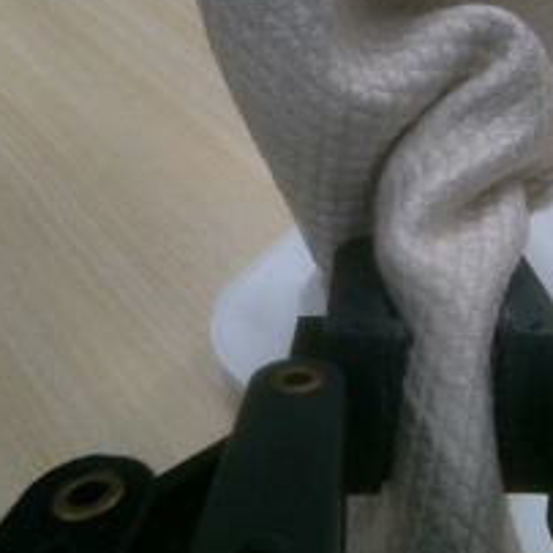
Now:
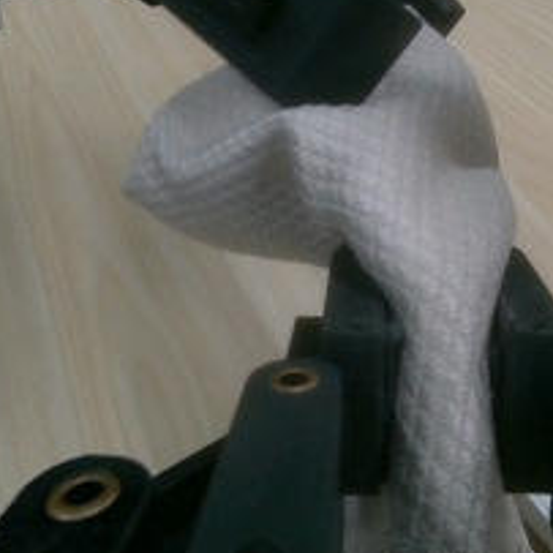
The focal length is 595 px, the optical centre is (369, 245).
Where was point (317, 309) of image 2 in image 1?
[32, 241]
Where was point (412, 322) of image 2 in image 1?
moved
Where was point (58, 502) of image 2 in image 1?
on the gripper
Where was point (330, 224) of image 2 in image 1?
moved
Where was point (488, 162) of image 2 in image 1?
moved
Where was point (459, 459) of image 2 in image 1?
moved
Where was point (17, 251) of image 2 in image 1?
out of view
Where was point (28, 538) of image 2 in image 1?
on the gripper
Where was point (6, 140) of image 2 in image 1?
out of view
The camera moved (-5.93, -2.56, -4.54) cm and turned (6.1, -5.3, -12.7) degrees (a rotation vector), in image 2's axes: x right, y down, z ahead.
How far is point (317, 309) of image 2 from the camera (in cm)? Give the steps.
In image 1: (32, 241)
Lens distortion: small
With the camera's turn undone = (32, 241) rotated by (-6.1, 5.3, 12.7) degrees = (103, 238)
Shift in x = 103 − 317 = -214 px
Pixels from centre = 103 − 369 = -266 px
Depth = (focal length × move right − pixels from centre × move ahead) ÷ shift = (595 × (-5.93) − (-266) × (-4.54)) ÷ (-214) = (-3528.35 − 1207.64) ÷ (-214) = -4735.99 ÷ (-214) = 22.1 cm
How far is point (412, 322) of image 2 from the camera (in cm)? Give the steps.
In image 1: it moved, so can't triangulate
Depth by eye ≈ 7.9 cm
